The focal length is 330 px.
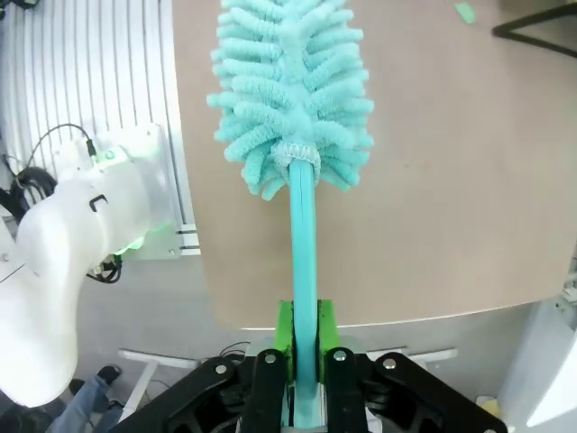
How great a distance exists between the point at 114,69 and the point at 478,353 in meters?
1.964

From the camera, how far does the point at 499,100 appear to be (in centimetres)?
33.0

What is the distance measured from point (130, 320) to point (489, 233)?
1.654 m

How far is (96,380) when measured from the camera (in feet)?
5.262

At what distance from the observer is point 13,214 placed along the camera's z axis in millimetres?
518

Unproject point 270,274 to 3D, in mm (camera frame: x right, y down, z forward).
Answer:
(-23, 66, 421)

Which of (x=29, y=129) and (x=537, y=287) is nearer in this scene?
(x=537, y=287)

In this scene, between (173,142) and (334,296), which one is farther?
(173,142)

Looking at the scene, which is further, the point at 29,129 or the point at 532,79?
the point at 29,129

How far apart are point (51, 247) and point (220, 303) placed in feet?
0.783

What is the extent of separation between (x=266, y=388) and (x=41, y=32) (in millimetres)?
720

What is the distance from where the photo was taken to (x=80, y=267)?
1.029 feet

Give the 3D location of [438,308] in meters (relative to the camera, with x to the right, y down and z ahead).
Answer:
(0.221, 0.123, 0.431)

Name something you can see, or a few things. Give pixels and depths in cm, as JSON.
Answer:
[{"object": "teal chenille duster", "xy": [293, 81], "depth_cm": 11.9}]

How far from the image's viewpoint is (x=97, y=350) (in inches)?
63.98

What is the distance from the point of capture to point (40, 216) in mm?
300

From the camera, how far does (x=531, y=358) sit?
1.344 meters

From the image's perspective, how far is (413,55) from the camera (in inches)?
12.64
